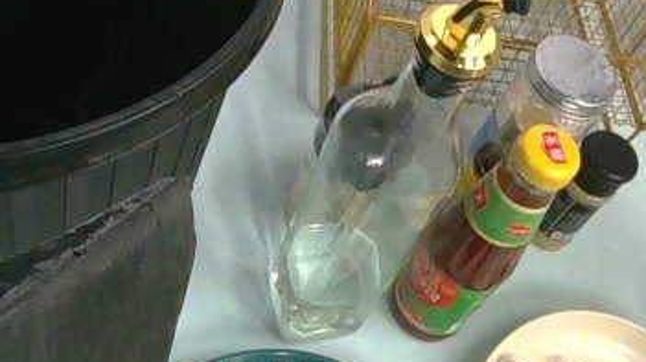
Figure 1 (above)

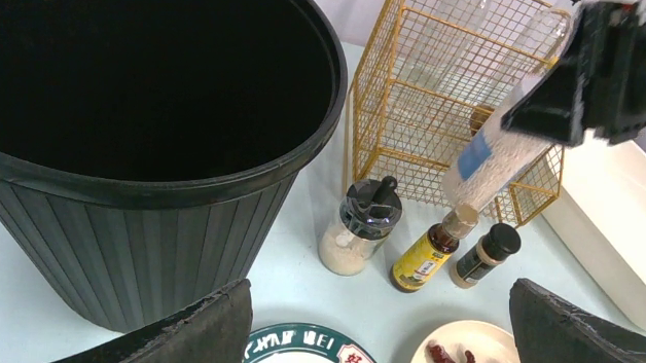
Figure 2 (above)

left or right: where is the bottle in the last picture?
Right.
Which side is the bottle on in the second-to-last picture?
Right.
